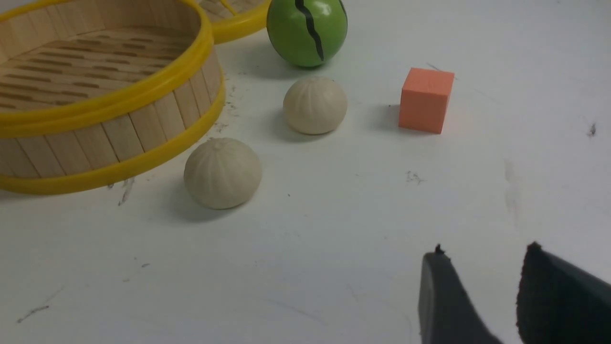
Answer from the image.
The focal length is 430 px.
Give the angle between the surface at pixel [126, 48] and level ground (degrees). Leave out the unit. 0
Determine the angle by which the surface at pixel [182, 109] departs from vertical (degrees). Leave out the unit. 4
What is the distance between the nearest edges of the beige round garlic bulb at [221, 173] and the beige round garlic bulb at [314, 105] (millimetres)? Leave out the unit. 57
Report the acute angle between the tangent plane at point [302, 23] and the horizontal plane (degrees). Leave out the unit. 72
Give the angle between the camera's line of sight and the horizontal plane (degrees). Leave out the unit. 44
